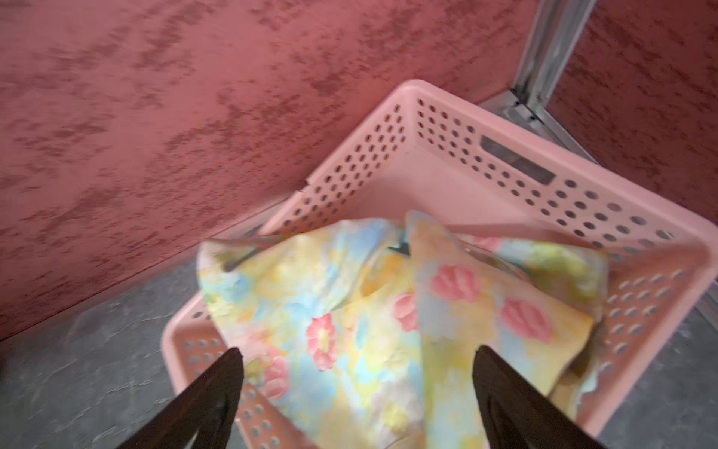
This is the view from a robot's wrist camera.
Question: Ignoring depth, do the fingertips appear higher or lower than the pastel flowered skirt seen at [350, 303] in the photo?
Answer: Lower

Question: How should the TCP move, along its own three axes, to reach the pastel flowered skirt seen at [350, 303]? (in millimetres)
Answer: Left: 5 millimeters / down: 71 millimeters / forward: 104 millimeters

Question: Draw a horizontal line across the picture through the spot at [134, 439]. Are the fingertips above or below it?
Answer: Above

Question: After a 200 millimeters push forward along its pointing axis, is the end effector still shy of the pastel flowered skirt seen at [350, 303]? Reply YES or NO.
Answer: NO

